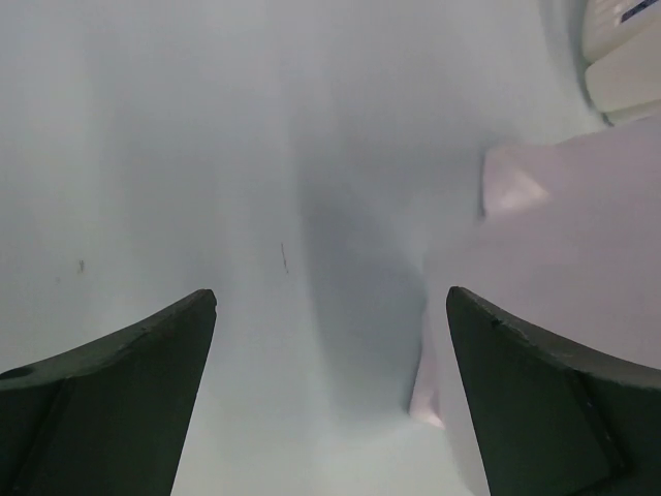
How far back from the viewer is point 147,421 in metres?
0.10

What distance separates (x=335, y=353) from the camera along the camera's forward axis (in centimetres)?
33.5

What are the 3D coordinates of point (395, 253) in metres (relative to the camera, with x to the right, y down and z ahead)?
(0.057, 0.002, 0.381)

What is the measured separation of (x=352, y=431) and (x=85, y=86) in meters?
0.32

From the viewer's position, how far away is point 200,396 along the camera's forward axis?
0.28 meters

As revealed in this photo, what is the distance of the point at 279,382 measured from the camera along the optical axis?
1.010 feet

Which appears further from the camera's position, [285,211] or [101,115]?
[285,211]

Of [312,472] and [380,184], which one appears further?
[380,184]

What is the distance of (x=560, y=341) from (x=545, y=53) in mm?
615

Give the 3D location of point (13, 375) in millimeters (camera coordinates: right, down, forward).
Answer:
(-60, 23, 75)

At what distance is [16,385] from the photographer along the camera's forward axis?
0.07 meters

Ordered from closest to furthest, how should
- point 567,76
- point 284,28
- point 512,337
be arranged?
point 512,337
point 284,28
point 567,76

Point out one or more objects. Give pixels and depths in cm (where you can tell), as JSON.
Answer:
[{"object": "shirt", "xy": [568, 258]}, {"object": "basket", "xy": [631, 61], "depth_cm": 53.8}]

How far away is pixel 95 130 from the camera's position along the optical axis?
265 millimetres

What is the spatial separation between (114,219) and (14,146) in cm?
6.8

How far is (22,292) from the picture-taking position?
235 mm

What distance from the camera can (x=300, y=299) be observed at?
325mm

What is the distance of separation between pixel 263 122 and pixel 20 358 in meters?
0.23
